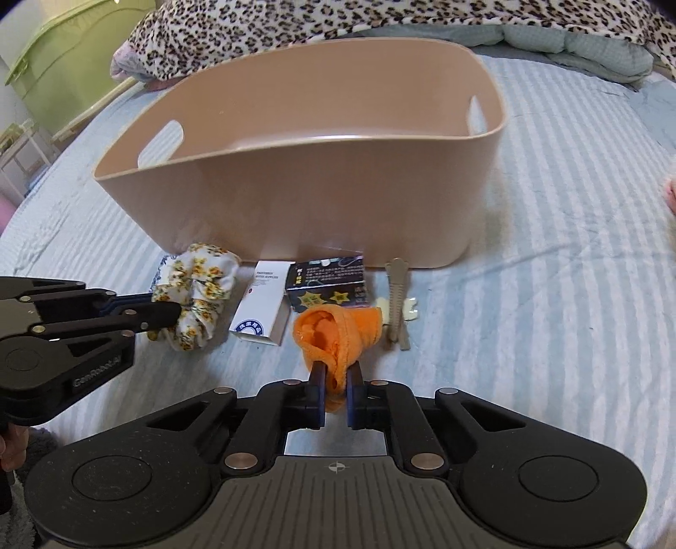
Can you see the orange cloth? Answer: Yes
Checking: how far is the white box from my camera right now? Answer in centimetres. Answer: 20.6 cm
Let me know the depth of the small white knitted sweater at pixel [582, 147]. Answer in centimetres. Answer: No small white knitted sweater visible
